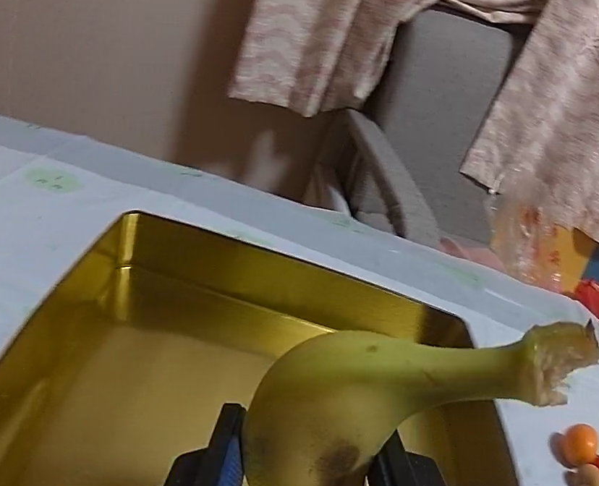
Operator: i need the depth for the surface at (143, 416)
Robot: approx. 9.0 inches
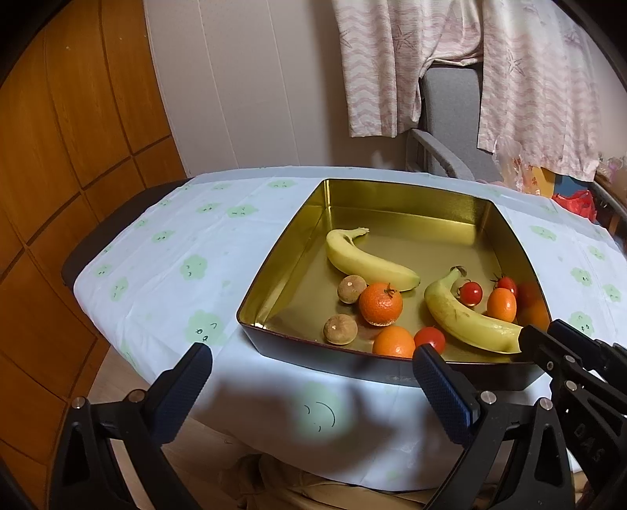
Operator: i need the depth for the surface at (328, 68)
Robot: approx. 34.2 inches
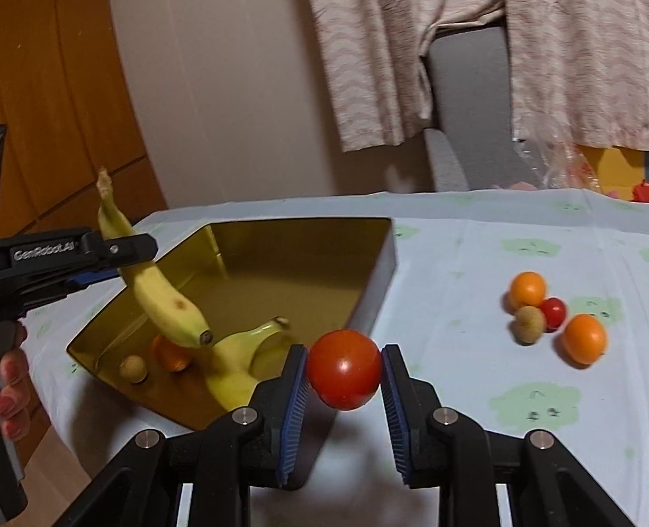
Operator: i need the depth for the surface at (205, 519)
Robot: approx. 1.7 inches
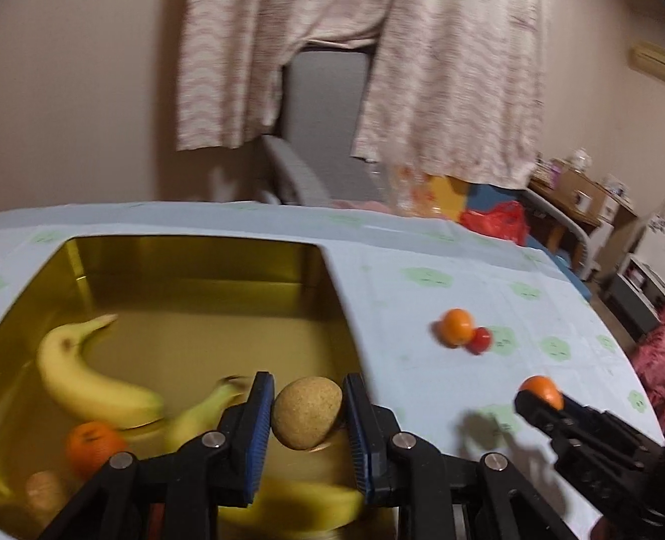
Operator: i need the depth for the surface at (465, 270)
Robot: approx. 16.7 inches
